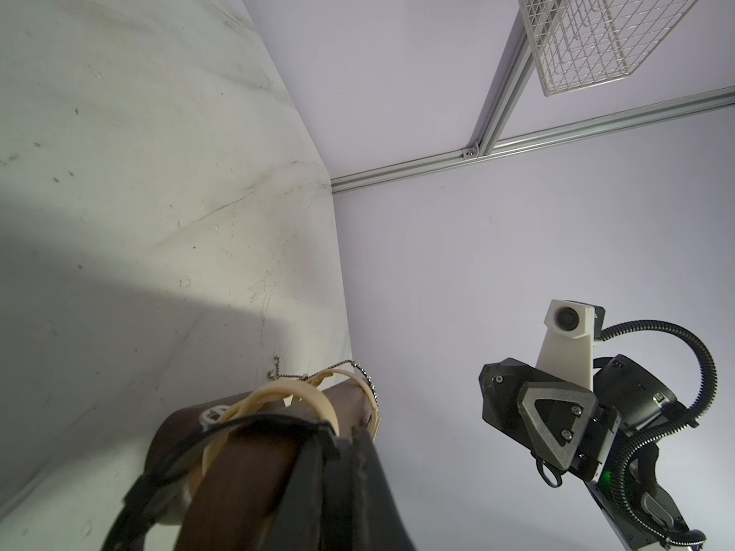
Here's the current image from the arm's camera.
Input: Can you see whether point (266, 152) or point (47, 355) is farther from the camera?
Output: point (266, 152)
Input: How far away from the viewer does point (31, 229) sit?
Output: approx. 9.8 centimetres
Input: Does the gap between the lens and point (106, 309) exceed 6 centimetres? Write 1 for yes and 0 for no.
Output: 1
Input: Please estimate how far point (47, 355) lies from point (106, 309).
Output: approx. 2.8 centimetres
